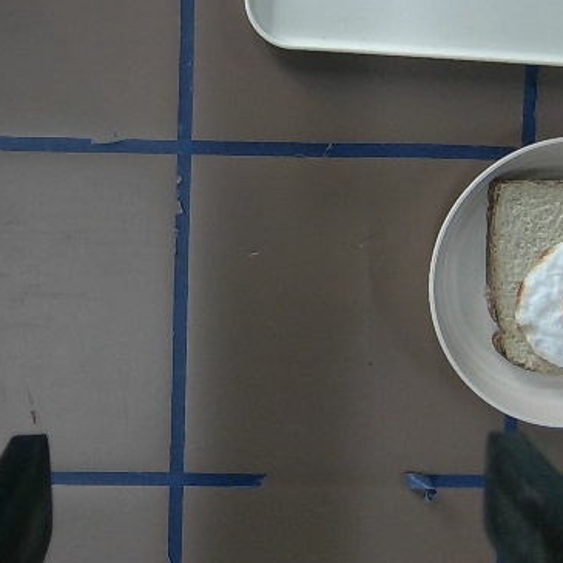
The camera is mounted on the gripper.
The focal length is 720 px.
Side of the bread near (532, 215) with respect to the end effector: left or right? right
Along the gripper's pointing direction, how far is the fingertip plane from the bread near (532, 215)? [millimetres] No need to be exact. approximately 325mm
